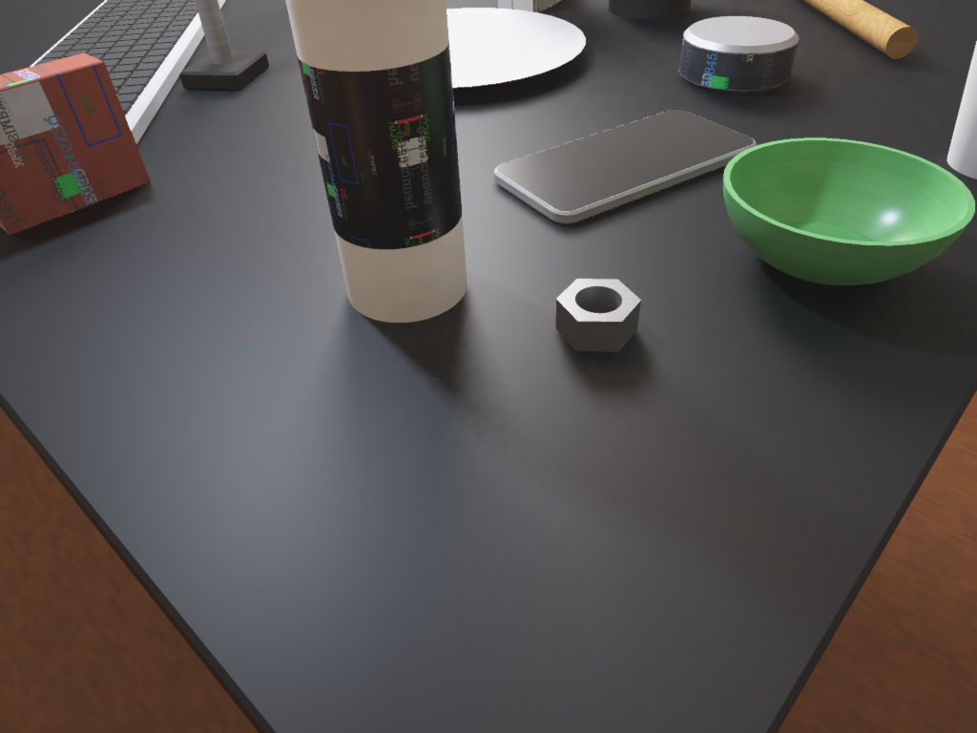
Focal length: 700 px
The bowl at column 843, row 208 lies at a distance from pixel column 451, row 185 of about 21.7 centimeters.
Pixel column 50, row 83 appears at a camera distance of 39.0 centimeters.
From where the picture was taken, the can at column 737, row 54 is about 50.7 centimeters away.
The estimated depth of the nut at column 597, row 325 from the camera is 29.7 centimeters.
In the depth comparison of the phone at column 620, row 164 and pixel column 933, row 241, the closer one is pixel column 933, row 241.
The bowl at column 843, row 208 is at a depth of 37.2 centimeters.
